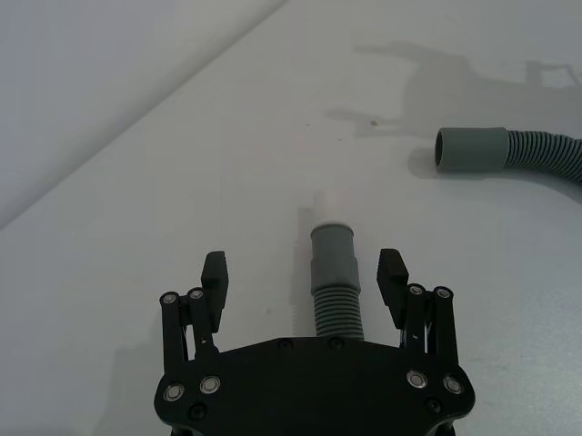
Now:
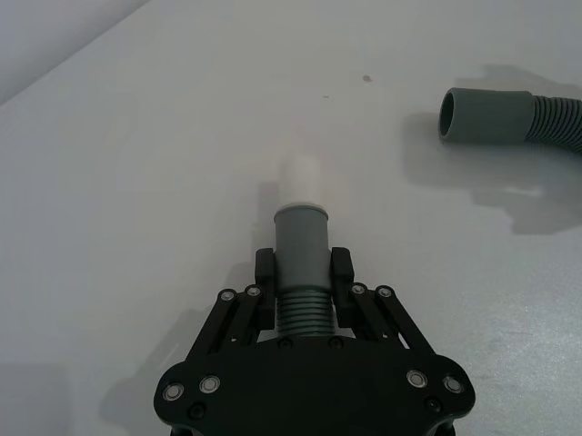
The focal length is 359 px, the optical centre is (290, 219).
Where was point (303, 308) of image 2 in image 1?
[330, 295]
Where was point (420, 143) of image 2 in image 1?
[422, 173]
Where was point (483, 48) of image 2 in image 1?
[474, 92]
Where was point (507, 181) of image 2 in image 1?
[497, 199]
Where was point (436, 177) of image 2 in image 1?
[435, 199]
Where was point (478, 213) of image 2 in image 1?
[472, 225]
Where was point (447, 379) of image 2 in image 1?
on the gripper
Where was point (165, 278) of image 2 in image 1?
hidden
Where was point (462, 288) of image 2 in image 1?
[459, 284]
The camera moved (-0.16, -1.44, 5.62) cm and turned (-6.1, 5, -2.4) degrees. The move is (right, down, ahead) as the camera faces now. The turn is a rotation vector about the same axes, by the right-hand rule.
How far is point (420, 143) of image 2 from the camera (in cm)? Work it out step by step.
Match in image 1: (422, 173)
Lens distortion: small
Corrected for the turn = (422, 173) rotated by (6.1, -5, 2.4) degrees = (392, 140)
Parallax in x = 392 - 420 = -28 px
Pixels from centre = 392 - 290 = 102 px
Depth = (focal length * move right - pixels from centre * move ahead) / parallax = (359 * (-0.16) - 102 * 5.62) / (-28) = (-57.44 - 573.24) / (-28) = -630.68 / (-28) = 22.5 cm
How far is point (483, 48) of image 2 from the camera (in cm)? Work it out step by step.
Match in image 1: (474, 92)
Lens distortion: small
Corrected for the turn = (474, 92) rotated by (6.1, -5, 2.4) degrees = (449, 61)
Parallax in x = 449 - 483 = -34 px
Pixels from centre = 449 - 290 = 159 px
Depth = (focal length * move right - pixels from centre * move ahead) / parallax = (359 * (-0.16) - 159 * 5.62) / (-34) = (-57.44 - 893.58) / (-34) = -951.02 / (-34) = 28.0 cm
